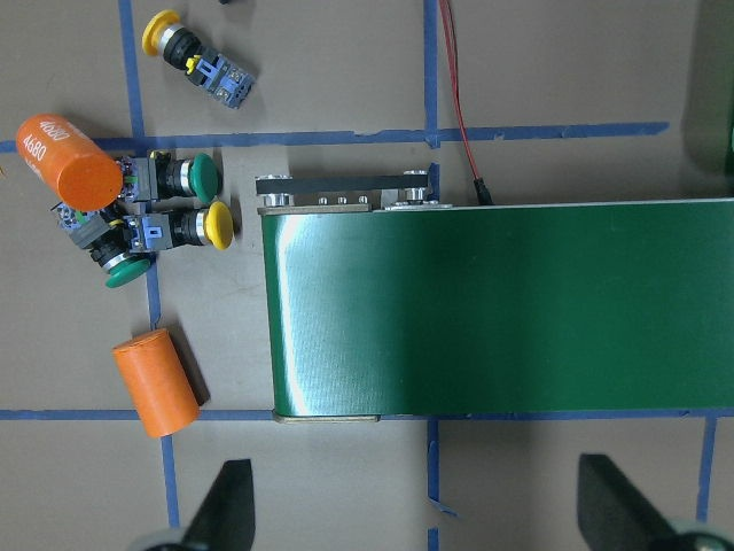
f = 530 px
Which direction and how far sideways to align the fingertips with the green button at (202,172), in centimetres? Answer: For the green button at (202,172): 14.5 cm left.
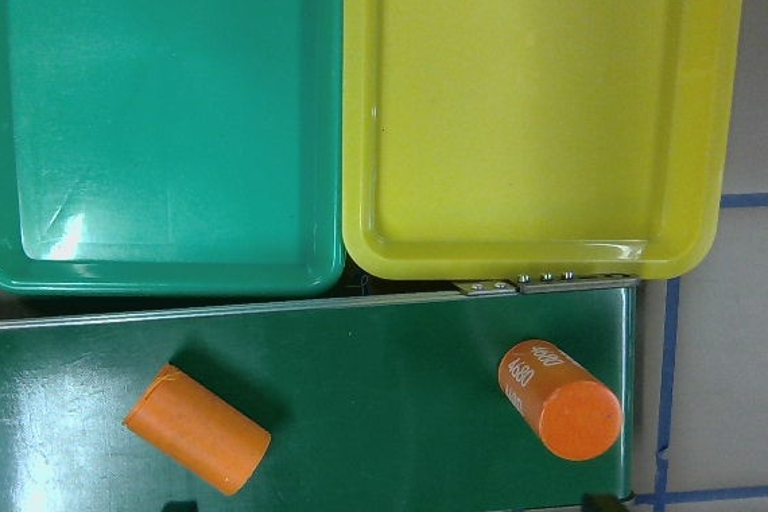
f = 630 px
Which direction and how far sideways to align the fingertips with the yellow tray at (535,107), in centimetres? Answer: For the yellow tray at (535,107): 12.7 cm right.
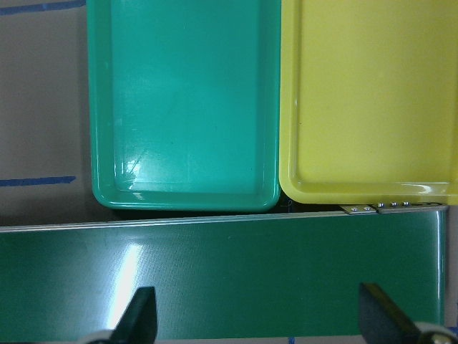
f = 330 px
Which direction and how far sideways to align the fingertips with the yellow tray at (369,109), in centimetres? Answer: For the yellow tray at (369,109): 17.1 cm right.
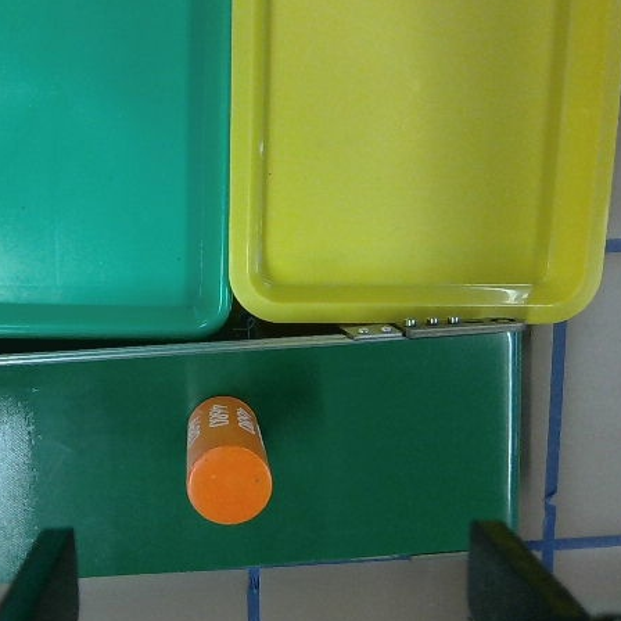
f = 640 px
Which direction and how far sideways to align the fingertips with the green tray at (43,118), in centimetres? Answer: For the green tray at (43,118): 13.6 cm left.
